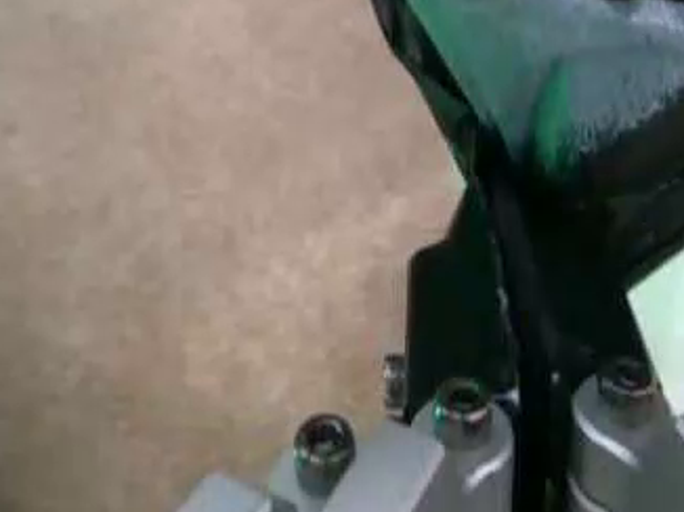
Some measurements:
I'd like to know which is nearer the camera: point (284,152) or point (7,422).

point (7,422)

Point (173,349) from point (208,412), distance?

3.6 cm

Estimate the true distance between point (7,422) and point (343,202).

19.0 cm

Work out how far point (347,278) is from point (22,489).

17.2 cm

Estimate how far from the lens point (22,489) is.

33.7 cm

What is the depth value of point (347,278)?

38.0 cm

